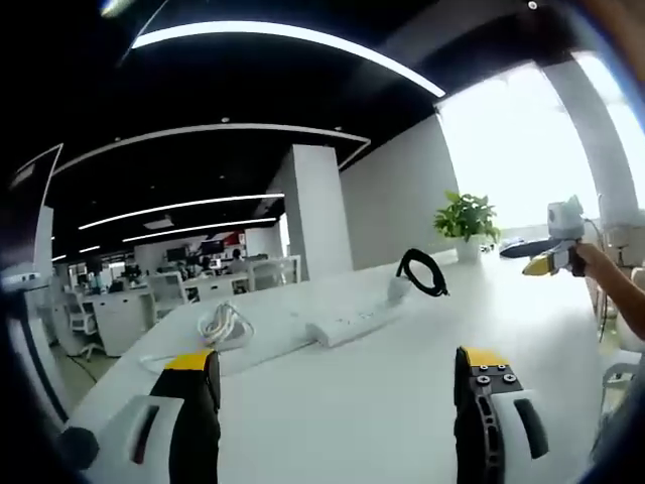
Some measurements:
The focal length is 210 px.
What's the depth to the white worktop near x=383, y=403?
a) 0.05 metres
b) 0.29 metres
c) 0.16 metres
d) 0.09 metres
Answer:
c)
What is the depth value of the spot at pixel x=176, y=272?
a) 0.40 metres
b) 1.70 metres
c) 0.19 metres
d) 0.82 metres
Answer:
b)
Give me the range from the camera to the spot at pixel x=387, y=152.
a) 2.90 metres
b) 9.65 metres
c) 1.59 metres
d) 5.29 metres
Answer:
a)
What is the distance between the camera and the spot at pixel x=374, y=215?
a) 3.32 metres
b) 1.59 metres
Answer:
a)
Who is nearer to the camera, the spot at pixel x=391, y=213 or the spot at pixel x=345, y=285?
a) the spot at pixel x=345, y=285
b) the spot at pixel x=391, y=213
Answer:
a)
